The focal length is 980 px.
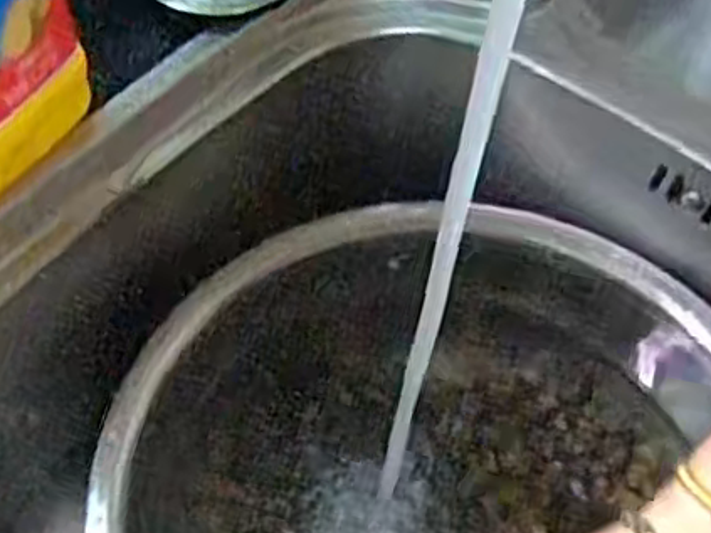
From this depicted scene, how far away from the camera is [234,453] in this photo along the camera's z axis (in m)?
0.512

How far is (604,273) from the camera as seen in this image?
1.722ft

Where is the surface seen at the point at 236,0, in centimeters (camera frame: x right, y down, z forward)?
(-5.7, -12.3, 46.9)

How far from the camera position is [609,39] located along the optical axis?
521mm

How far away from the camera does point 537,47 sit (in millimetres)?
502

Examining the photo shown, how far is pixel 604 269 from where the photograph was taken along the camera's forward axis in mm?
525

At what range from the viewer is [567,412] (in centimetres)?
56.2

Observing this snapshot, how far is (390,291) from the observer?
53.8cm

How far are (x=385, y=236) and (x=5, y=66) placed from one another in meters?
0.229

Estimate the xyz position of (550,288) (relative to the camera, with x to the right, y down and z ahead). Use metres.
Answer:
(0.106, 0.013, 0.542)

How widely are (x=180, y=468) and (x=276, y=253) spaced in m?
0.126

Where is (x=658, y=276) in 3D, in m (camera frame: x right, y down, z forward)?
(0.156, 0.007, 0.520)

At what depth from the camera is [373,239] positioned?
21.06 inches

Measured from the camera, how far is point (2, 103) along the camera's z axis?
377 mm
